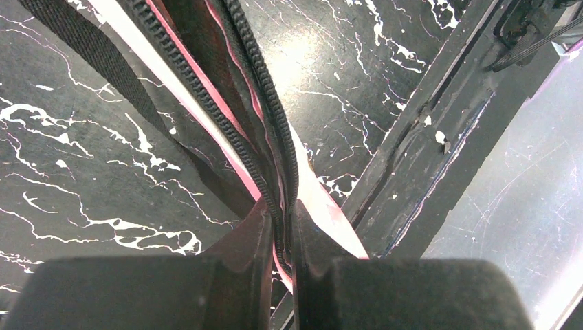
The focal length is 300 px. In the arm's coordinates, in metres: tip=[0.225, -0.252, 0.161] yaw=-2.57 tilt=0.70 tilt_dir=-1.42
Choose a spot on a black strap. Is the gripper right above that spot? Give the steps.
Black strap: at (57, 15)
Where the gripper would land: (233, 150)
Error right in the picture ≈ -0.125 m
Error up in the picture ≈ 0.108 m
Picture right, in the arm's axes = (cos(yaw), sin(yaw)) = (cos(-2.57), sin(-2.57)) = (-0.841, -0.541)
Picture up, in the arm's axes = (-sin(yaw), cos(yaw)) = (0.541, -0.841)
Move = error right × picture right + error up × picture up = -0.125 × (-0.841, -0.541) + 0.108 × (0.541, -0.841) = (0.164, -0.023) m
New position = tip + move = (0.225, -0.252) + (0.164, -0.023) = (0.389, -0.275) m
Length of the move = √(0.164² + (-0.023)²) = 0.166 m
Lined up (within 0.02 m)? 0.166 ≥ 0.02, so no
